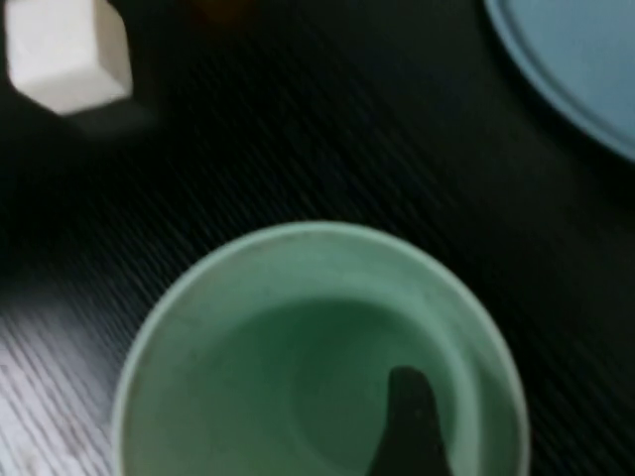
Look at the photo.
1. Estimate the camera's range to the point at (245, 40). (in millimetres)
I'd say 234 mm.
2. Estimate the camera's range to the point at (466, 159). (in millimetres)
I'd say 211 mm.
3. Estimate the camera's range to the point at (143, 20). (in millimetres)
I'd say 244 mm.
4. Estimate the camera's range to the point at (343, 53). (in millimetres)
I'd say 226 mm.
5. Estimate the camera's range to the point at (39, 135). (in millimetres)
I'd say 244 mm.
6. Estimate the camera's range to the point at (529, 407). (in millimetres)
I'd say 196 mm.
